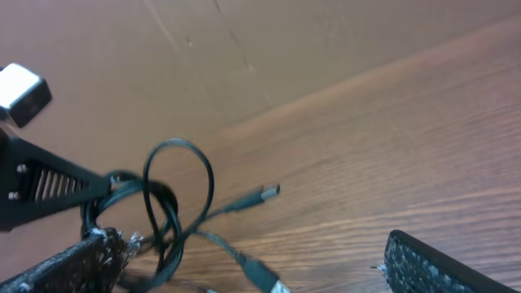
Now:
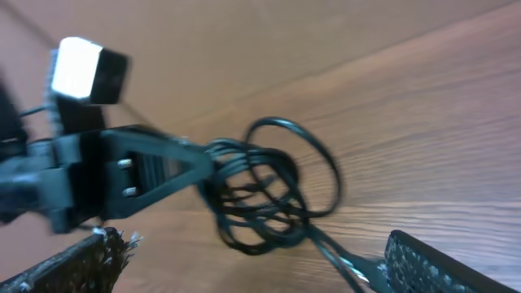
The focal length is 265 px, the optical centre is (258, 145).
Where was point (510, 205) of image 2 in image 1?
[401, 214]
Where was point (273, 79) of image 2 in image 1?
[197, 127]
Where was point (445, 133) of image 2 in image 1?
[345, 157]
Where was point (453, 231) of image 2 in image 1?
[353, 249]
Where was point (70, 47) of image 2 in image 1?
moved
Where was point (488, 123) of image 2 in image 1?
[380, 145]
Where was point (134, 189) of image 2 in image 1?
moved
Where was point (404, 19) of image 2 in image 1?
[311, 72]
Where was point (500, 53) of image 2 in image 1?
[384, 94]
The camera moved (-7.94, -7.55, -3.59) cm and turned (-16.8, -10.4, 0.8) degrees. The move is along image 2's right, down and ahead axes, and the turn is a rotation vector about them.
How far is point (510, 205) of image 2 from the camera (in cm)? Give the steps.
Same point in image 1: (401, 214)
Lens distortion: small
With the camera's turn undone = (401, 214) rotated by (16.8, 10.4, -0.8) degrees = (465, 136)
Shift in y = 136 - 205 = -69 px
Pixels from centre = 136 - 145 = -9 px
Depth = (focal length * move down - pixels from centre * move ahead) / shift = (265 * (-7.55) - (-9) * (-3.59)) / (-69) = (-2000.75 - 32.31) / (-69) = -2033.06 / (-69) = 29.5 cm
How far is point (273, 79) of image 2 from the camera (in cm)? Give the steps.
Same point in image 1: (197, 127)
Lens distortion: small
With the camera's turn undone = (197, 127) rotated by (16.8, 10.4, -0.8) degrees = (243, 47)
Shift in y = 47 - 79 = -32 px
Pixels from centre = 47 - 145 = -98 px
Depth = (focal length * move down - pixels from centre * move ahead) / shift = (265 * (-7.55) - (-98) * (-3.59)) / (-32) = (-2000.75 - 351.82) / (-32) = -2352.57 / (-32) = 73.5 cm
